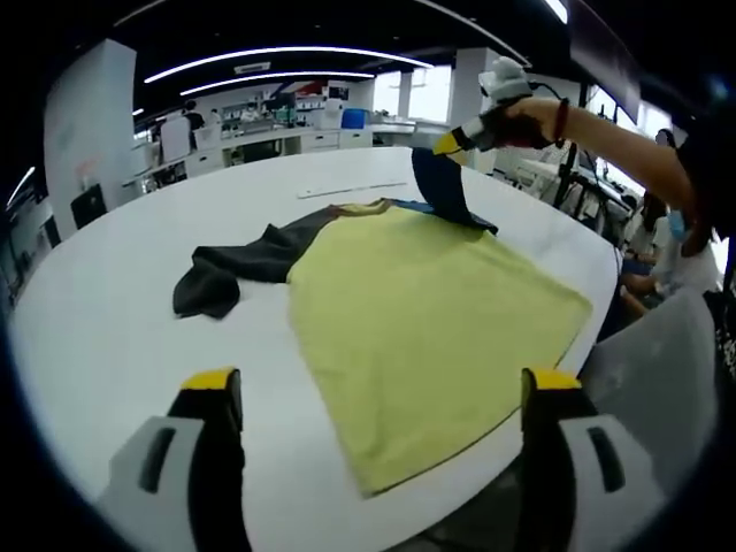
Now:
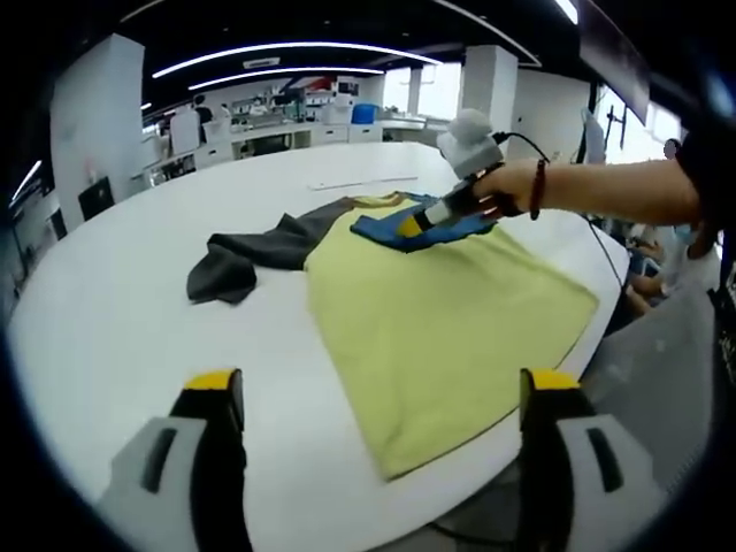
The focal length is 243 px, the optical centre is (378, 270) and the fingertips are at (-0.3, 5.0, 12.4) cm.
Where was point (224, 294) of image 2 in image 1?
[208, 308]
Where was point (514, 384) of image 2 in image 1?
[506, 392]
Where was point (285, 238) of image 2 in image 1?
[269, 250]
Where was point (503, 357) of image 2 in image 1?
[491, 369]
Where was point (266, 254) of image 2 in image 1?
[249, 267]
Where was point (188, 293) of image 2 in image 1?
[173, 307]
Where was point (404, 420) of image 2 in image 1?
[386, 435]
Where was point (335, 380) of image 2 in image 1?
[316, 395]
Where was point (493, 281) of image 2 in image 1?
[483, 288]
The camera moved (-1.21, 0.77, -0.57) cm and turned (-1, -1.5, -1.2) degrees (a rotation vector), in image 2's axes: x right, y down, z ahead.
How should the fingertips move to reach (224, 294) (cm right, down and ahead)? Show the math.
Match in image 1: (208, 308)
Lens distortion: too large to triangulate
Depth by eye ≈ 24.8 cm
Right of the camera ≈ -18.4 cm
Down from the camera ≈ 2.8 cm
Offset = (right, down, depth) - fingertips = (-18.4, 2.8, 24.8) - (-0.3, 5.0, 12.4) = (-18.1, -2.2, 12.4) cm
Between the fingers? no
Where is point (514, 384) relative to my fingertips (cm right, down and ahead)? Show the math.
Match in image 1: (506, 392)
Lens distortion: too large to triangulate
Depth by eye ≈ 17.9 cm
Right of the camera ≈ 12.5 cm
Down from the camera ≈ 10.5 cm
Offset = (right, down, depth) - fingertips = (12.5, 10.5, 17.9) - (-0.3, 5.0, 12.4) = (12.8, 5.5, 5.5) cm
Between the fingers? no
